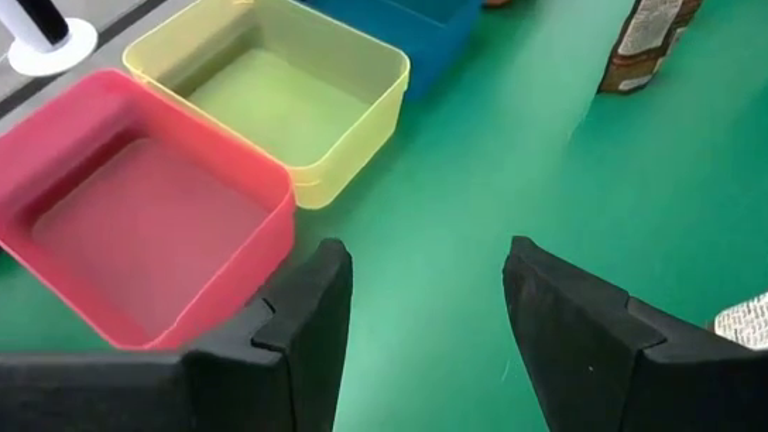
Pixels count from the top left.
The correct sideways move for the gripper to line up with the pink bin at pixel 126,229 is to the left.
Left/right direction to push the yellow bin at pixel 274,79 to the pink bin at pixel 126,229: left.
